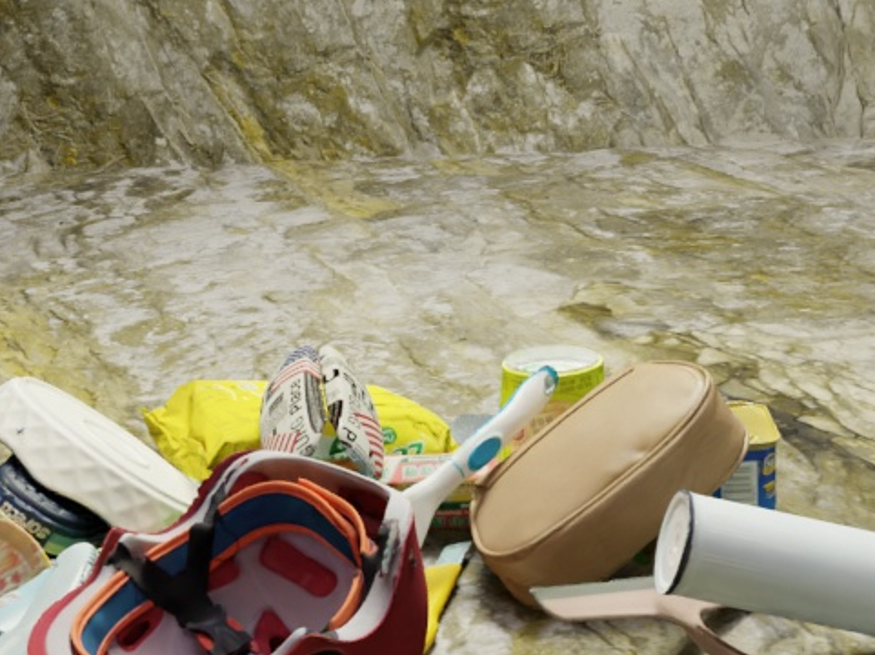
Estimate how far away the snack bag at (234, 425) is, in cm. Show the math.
Edge pixels: (156, 449), (443, 419)
Real size: about 24.2 cm
Size in the image = sqrt((443 - 156)^2 + (449 - 419)^2) = 289 px
Focal length: about 1670 px
Depth = focal length * real size / size in the image = 1670 * 24.2 / 289 = 139.8 cm
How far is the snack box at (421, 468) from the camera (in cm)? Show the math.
Edge pixels: (386, 470), (492, 470)
Real size: about 8.2 cm
Size in the image = 492 - 386 = 106 px
Depth = focal length * real size / size in the image = 1670 * 8.2 / 106 = 129.2 cm
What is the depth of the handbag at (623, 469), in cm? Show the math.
Edge pixels: (493, 571), (719, 388)
Real size: about 20.8 cm
Size in the image = sqrt((719 - 493)^2 + (571 - 388)^2) = 291 px
Depth = focal length * real size / size in the image = 1670 * 20.8 / 291 = 119.4 cm
